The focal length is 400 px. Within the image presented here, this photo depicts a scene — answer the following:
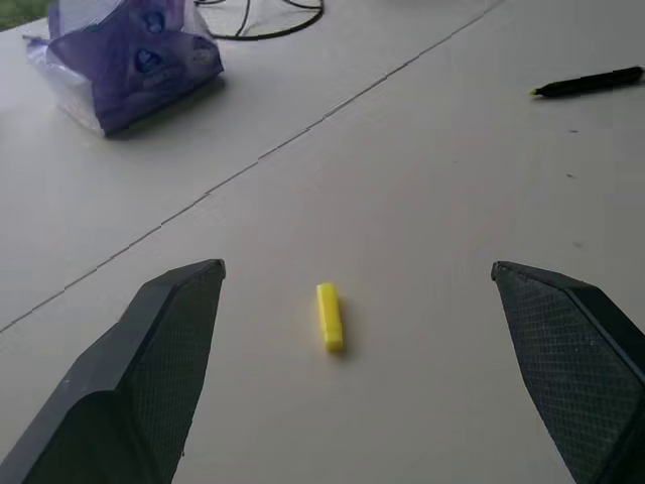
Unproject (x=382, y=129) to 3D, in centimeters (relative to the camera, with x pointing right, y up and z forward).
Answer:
(4.6, 8.8, 30.5)

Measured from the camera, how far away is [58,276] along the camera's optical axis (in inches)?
9.21

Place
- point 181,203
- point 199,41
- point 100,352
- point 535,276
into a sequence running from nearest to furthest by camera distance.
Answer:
point 100,352 → point 535,276 → point 181,203 → point 199,41

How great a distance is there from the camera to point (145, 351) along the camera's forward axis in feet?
0.203

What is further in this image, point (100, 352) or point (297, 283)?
point (297, 283)

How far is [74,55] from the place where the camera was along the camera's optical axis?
0.308 meters

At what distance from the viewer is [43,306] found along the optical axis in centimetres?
22.2

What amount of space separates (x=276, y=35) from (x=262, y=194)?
251 millimetres

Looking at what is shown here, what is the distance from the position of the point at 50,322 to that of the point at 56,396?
19.5cm

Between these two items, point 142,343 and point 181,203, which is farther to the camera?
point 181,203

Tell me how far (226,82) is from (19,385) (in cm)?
29.2

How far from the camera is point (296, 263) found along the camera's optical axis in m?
0.226

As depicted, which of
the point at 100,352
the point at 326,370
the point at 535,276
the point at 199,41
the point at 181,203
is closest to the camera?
the point at 100,352

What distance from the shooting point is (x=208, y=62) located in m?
0.362

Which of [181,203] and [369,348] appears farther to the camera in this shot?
[181,203]

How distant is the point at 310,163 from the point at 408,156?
0.229 feet

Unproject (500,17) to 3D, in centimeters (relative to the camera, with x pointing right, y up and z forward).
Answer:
(18.8, 24.0, 41.4)

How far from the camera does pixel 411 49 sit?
38.5cm

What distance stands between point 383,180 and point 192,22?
0.231m

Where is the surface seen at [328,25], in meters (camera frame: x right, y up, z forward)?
(0.006, 0.242, 0.436)

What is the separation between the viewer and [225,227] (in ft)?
0.816

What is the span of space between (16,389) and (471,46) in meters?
0.435

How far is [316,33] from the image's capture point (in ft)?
1.396
